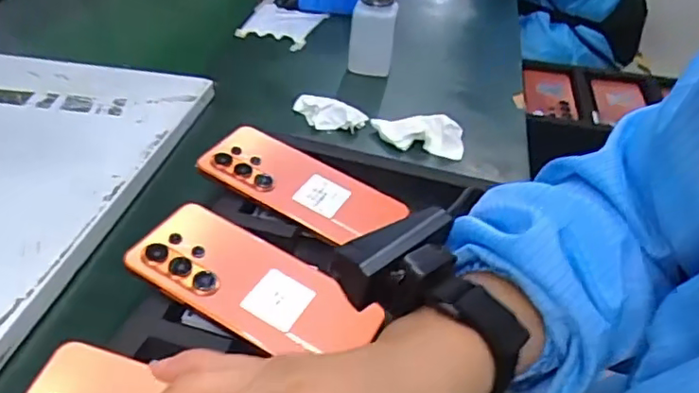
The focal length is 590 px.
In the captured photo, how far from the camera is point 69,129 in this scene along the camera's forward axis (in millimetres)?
559

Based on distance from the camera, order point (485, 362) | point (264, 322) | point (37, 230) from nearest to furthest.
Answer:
point (485, 362) → point (264, 322) → point (37, 230)

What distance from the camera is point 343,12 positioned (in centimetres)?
87.9

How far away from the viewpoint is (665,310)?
290mm

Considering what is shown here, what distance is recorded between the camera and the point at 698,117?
27.7 cm

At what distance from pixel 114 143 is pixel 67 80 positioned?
0.461 ft

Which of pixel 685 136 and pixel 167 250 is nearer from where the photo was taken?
pixel 685 136

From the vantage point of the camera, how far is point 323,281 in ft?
1.368

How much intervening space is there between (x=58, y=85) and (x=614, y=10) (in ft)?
3.810

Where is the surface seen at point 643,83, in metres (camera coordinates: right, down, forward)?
(0.518, -0.200, 1.060)

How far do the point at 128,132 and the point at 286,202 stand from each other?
19.9 centimetres

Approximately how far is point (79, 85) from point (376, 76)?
0.351 metres

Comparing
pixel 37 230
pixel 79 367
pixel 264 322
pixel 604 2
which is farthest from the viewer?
pixel 604 2

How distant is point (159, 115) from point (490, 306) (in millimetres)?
409

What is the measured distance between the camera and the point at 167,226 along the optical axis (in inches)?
16.28

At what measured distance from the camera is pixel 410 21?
92.3cm

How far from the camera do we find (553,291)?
291 millimetres

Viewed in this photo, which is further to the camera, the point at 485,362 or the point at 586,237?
the point at 586,237

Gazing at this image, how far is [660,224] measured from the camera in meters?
0.318

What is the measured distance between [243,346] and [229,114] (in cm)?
33.5

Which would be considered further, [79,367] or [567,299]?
[79,367]

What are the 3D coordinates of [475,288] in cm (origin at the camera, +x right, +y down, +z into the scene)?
(6.3, 4.6, 30.1)

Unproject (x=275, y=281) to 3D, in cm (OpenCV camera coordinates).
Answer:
(-5.1, 5.8, 40.4)
